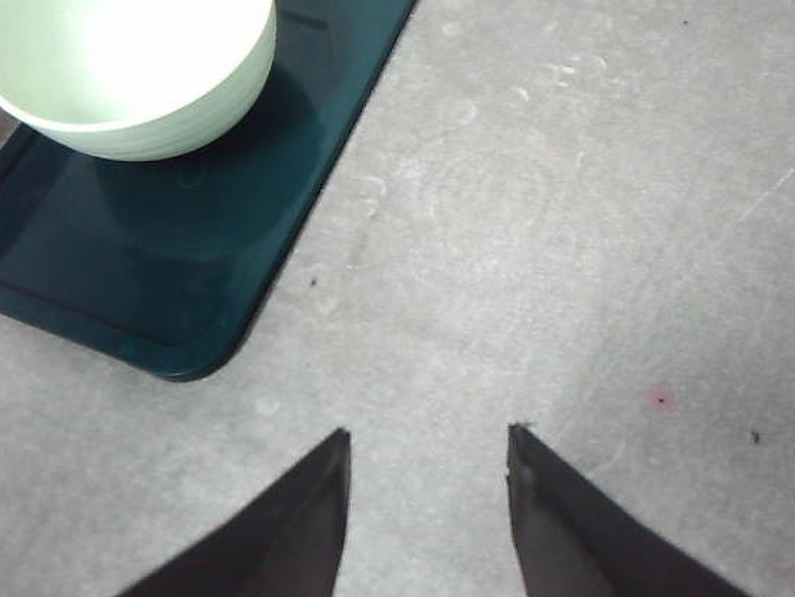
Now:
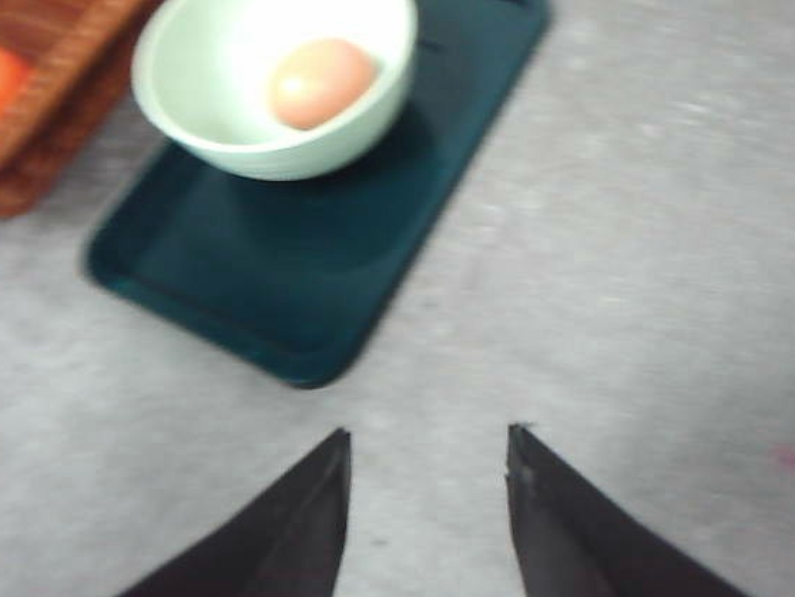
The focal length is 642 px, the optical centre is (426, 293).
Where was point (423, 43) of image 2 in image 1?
[292, 13]
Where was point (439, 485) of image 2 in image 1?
hidden
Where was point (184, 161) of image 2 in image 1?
[36, 149]
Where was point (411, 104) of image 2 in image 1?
[282, 77]
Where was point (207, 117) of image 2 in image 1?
[55, 98]
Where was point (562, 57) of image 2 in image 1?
[434, 24]
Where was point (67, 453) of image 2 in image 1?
out of view
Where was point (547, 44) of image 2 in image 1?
[420, 11]
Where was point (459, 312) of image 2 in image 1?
[345, 288]
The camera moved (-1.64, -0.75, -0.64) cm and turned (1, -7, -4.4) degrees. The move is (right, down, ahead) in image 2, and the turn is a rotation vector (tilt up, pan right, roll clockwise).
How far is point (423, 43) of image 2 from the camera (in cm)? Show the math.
Match in image 1: (292, 13)
Lens distortion: small
Without the rotation = (292, 13) rotated by (-1, 7, 4.4) degrees = (394, 24)
Shift in x = 394 - 423 = -29 px
Pixels from centre = 394 - 426 = -32 px
Depth = (focal length * move right - pixels from centre * move ahead) / shift = (642 * (-1.64) - (-32) * (-0.64)) / (-29) = (-1052.88 - 20.48) / (-29) = -1073.36 / (-29) = 37.0 cm
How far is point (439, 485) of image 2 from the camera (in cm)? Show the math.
Match in image 1: hidden, so can't triangulate
Depth: about 26.6 cm
